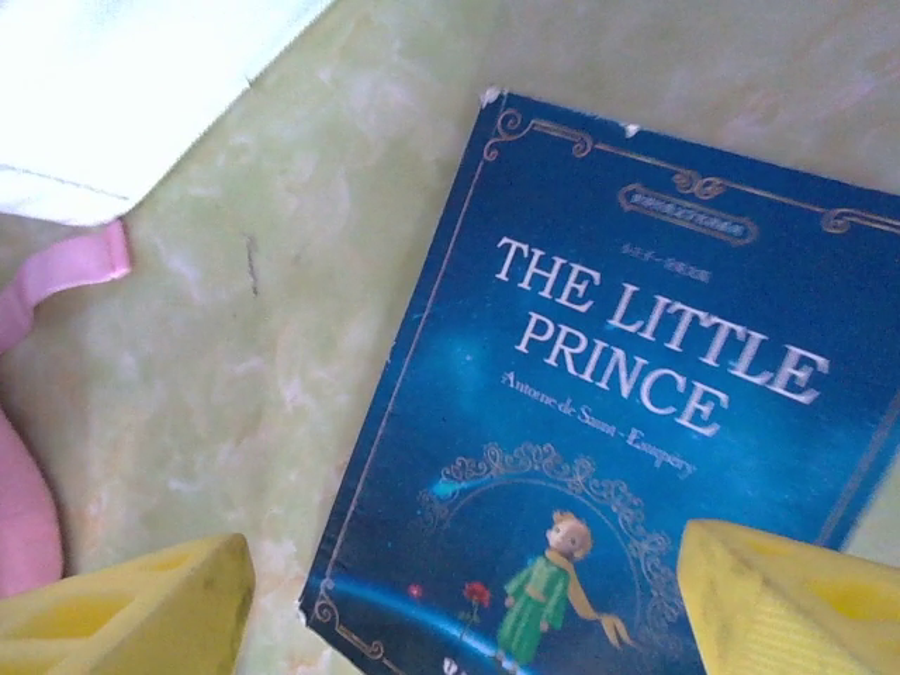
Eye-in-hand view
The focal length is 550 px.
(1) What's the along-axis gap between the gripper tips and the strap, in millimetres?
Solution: 179 millimeters
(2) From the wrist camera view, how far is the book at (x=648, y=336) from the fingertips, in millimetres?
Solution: 97 millimeters
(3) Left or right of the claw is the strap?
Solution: Left
